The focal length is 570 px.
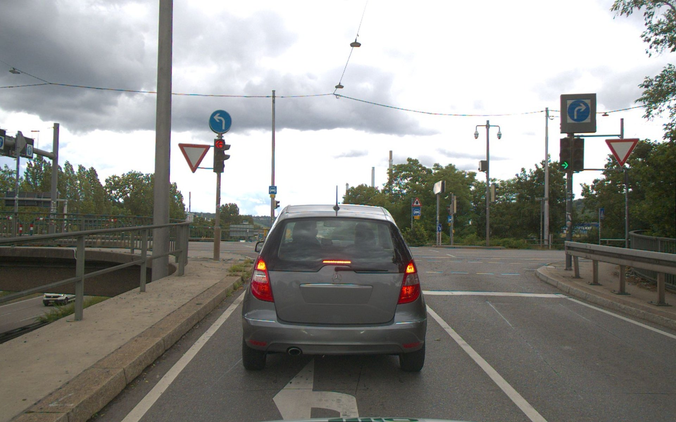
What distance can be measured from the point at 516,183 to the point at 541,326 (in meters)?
45.8

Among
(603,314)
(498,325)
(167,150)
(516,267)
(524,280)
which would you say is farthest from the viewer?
(516,267)

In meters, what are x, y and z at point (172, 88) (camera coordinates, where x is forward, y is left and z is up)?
(11.64, 3.51, 2.33)

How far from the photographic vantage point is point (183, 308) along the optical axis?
7698 millimetres

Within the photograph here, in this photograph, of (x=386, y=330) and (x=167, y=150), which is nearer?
(x=386, y=330)

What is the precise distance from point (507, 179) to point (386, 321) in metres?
58.2

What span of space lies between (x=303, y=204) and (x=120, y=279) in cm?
1402

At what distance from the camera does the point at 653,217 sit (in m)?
15.1

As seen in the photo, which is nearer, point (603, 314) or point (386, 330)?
point (386, 330)

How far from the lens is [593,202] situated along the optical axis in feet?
171

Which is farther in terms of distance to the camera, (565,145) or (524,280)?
(565,145)

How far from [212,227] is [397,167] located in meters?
40.2

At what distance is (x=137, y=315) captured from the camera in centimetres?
706

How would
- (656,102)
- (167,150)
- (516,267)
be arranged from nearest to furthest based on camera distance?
1. (167,150)
2. (516,267)
3. (656,102)

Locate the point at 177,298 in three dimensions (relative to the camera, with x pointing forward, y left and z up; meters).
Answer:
(8.51, 2.48, -1.30)

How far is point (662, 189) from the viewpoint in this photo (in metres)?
15.0

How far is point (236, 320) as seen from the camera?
309 inches

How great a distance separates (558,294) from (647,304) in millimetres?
2176

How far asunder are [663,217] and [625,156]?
1.79 m

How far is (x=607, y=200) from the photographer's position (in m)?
45.7

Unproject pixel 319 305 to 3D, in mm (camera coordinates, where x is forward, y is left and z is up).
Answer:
(5163, 222, -848)

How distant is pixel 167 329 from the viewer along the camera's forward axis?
6336 mm

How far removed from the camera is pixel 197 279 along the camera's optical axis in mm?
11112
